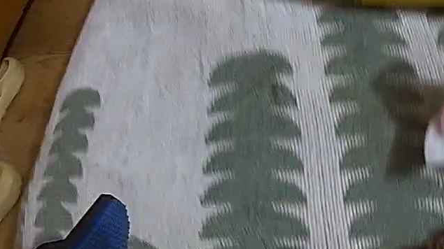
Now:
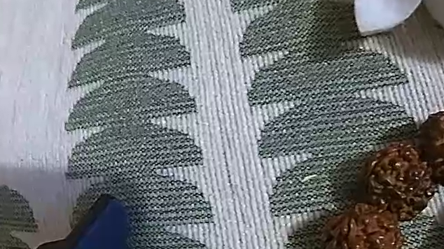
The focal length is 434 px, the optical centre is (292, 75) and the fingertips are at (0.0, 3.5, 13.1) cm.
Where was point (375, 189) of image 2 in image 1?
out of view
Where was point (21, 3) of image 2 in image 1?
[148, 92]
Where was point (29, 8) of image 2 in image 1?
[157, 99]
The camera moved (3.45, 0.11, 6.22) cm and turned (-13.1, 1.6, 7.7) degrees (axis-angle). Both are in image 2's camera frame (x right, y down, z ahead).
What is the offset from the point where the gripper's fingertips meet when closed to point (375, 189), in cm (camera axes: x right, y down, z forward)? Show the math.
In image 1: out of view, so can't triangulate
Estimated depth ≈ 9.9 cm
Right of the camera = (x − centre x) × depth ÷ focal length = (375 − 292) × 9.9 ÷ 434 = 1.9 cm
Down from the camera = (y − centre y) × depth ÷ focal length = (189 − 75) × 9.9 ÷ 434 = 2.6 cm
Offset = (right, down, depth) − fingertips = (1.9, 2.6, 9.9) − (0.0, 3.5, 13.1) = (1.9, -0.9, -3.2) cm
Between the fingers? maybe
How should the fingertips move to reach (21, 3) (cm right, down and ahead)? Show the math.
In image 1: (148, 92)
Lens distortion: too large to triangulate
Estimated depth ≈ 16.7 cm
Right of the camera ≈ -12.3 cm
Down from the camera ≈ -3.3 cm
Offset = (right, down, depth) − fingertips = (-12.3, -3.3, 16.7) − (0.0, 3.5, 13.1) = (-12.3, -6.8, 3.6) cm
Between the fingers? no
